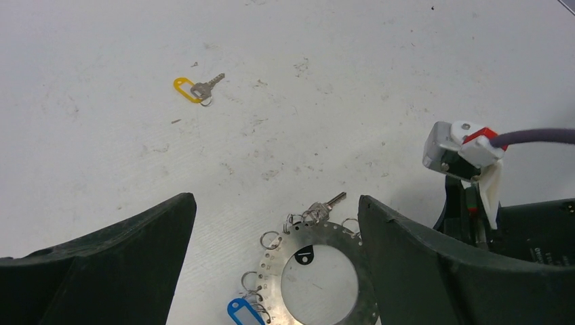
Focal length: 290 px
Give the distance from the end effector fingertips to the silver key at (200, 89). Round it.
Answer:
Close to 30 centimeters.
